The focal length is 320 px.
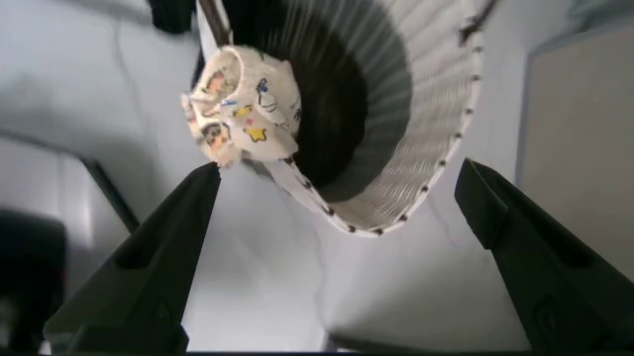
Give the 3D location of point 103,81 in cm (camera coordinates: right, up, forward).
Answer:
(-45.5, 21.1, 68.8)

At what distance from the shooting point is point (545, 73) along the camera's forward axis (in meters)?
1.030

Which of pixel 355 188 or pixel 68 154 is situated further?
pixel 68 154

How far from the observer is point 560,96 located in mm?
973

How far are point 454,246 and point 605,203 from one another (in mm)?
387

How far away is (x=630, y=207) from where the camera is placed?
0.769m

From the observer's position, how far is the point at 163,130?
719 millimetres

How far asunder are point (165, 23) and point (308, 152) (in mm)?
414

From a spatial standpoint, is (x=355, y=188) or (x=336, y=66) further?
(x=336, y=66)

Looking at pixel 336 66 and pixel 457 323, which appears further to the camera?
pixel 457 323

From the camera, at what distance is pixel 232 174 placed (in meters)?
0.755

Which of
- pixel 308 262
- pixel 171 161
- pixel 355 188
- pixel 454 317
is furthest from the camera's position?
pixel 454 317

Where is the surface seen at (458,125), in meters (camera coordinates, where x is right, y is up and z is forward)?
(0.183, 0.069, 0.405)

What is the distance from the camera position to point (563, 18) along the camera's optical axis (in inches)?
47.07

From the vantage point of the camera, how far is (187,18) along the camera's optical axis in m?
0.413

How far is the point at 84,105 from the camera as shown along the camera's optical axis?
673 mm

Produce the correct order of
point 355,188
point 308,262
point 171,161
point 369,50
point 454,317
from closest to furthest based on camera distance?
point 355,188
point 369,50
point 171,161
point 308,262
point 454,317

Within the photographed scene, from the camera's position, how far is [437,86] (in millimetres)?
475

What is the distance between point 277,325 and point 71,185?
0.548m

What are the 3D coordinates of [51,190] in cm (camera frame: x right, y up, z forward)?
(-53.2, -2.3, 64.3)

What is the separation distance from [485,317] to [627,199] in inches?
19.19

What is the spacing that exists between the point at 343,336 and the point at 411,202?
1.872 feet

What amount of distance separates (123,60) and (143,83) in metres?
0.063
